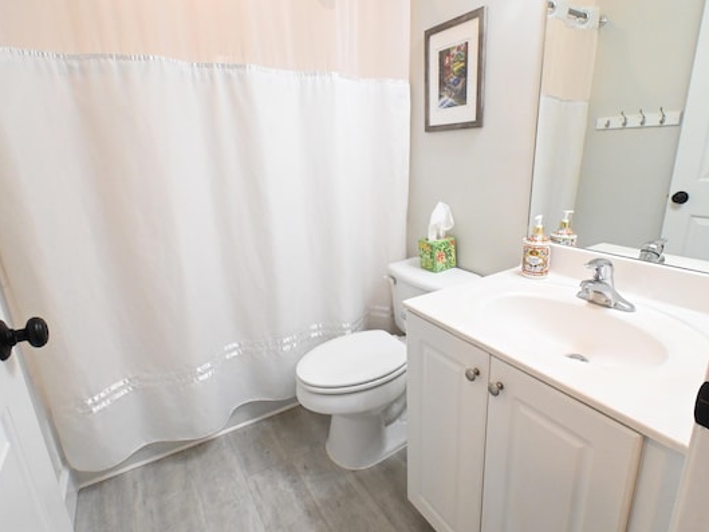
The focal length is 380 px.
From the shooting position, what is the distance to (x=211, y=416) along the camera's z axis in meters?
1.60

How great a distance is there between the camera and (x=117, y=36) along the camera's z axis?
122cm

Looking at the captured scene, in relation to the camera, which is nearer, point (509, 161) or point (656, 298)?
point (656, 298)

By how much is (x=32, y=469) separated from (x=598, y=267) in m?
1.32

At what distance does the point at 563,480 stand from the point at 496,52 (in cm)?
128

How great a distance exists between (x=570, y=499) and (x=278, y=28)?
1.64 m

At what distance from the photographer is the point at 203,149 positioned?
4.59ft

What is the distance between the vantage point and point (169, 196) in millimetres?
1354

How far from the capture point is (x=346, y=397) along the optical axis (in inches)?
53.4

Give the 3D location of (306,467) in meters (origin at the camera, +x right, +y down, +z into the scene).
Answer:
(-0.19, 0.81, 1.58)

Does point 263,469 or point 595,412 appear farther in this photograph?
point 263,469

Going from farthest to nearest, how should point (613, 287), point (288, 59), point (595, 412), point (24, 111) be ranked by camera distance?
1. point (288, 59)
2. point (24, 111)
3. point (613, 287)
4. point (595, 412)

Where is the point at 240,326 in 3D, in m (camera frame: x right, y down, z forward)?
(-0.47, 0.25, 1.62)

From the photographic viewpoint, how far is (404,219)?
184 cm

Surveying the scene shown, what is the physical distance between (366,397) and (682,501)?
1.03 m

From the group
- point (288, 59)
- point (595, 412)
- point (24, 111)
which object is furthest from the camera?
point (288, 59)

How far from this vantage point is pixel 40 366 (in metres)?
1.32

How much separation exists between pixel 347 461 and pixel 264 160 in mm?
1230

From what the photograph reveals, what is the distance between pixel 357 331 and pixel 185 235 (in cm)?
87

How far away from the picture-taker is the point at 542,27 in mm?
1144

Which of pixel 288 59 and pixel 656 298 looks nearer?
pixel 656 298

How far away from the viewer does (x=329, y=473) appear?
1.54 m

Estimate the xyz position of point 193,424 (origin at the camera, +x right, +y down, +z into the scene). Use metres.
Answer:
(-0.63, 0.63, 1.58)
